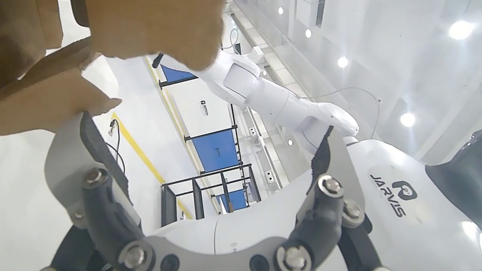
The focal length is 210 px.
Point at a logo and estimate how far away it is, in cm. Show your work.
Location: (406, 193)
Edge pixels: (398, 181), (410, 199)
Span in pixels = sqrt((410 - 398)^2 + (199 - 181)^2) = 22 px
Real span ≈ 3.0 cm
Depth = focal length * real span / span in pixels = 210 * 3.0 / 22 = 28.6 cm
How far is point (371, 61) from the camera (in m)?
3.775
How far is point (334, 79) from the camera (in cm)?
477.0
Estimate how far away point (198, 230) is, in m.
0.455
